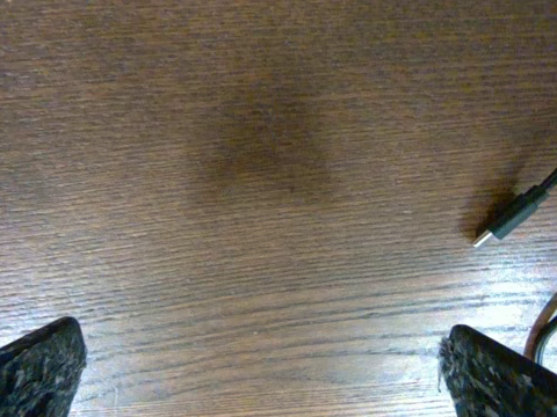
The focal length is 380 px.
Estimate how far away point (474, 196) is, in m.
0.131
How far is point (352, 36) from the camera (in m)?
0.118
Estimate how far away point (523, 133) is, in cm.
12.7
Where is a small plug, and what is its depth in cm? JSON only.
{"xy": [525, 204], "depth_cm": 12.8}
